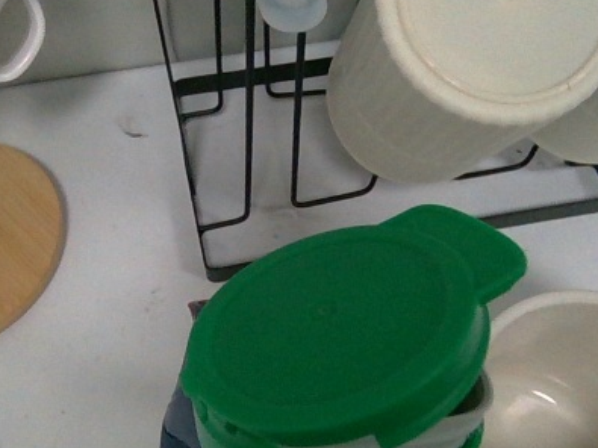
[request] Answer this for the image: the spot at [242, 317] closer to the camera than the spot at [398, 47]?
[reply] Yes
[request] Ranking the spot at [532, 50] and the spot at [105, 333] by distance from the camera, which comes out farther?
[reply] The spot at [105, 333]
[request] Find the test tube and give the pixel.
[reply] Test tube not visible
